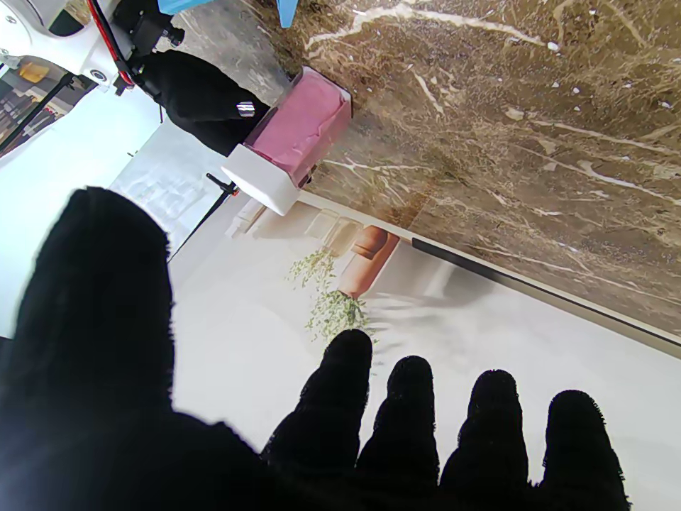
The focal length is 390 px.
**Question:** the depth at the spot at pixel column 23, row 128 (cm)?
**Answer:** The depth is 241 centimeters.

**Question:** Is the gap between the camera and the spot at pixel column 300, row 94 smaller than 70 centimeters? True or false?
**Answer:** True.

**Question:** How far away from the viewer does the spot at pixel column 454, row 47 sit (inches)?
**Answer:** The spot at pixel column 454, row 47 sits about 10 inches away.

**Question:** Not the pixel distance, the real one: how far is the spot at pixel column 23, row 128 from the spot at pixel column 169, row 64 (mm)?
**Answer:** ~2706 millimeters

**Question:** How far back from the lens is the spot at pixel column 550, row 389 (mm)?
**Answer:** Depth: 542 millimeters.

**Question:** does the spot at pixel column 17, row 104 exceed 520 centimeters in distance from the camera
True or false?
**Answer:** False.

